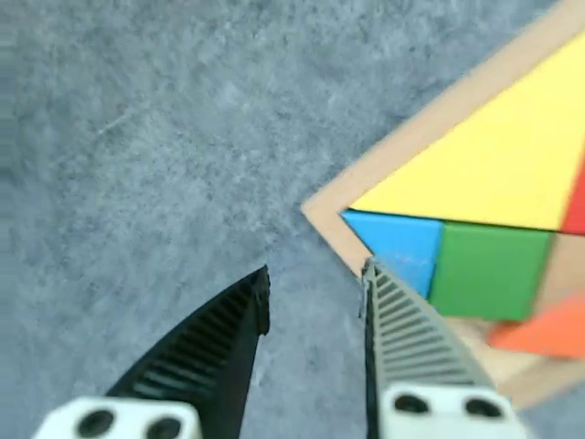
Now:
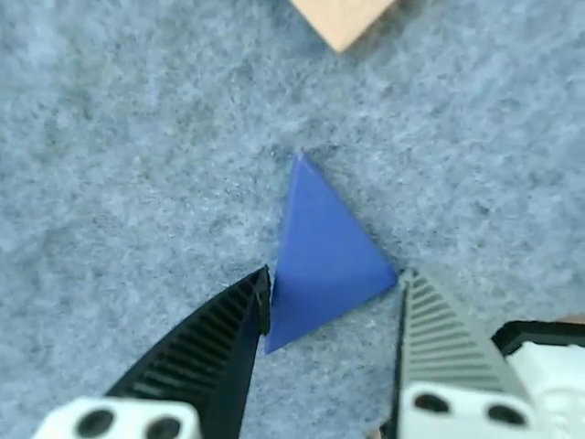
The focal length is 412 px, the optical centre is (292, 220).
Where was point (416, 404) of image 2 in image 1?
on the gripper
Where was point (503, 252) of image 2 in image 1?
out of view
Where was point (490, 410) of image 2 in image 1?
on the gripper
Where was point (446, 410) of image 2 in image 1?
on the gripper
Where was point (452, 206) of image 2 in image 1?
out of view
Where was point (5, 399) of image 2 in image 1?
out of view
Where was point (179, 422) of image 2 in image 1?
on the gripper
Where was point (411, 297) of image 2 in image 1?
on the gripper
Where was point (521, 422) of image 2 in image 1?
on the gripper
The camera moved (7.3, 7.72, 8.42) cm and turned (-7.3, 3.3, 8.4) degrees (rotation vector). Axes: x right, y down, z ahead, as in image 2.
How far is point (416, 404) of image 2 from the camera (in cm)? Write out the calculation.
Match in image 1: it moves with the camera, so can't triangulate
Estimated depth: about 7.4 cm
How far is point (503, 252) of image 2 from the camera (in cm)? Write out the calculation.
Match in image 1: out of view, so can't triangulate
Estimated depth: about 12.2 cm
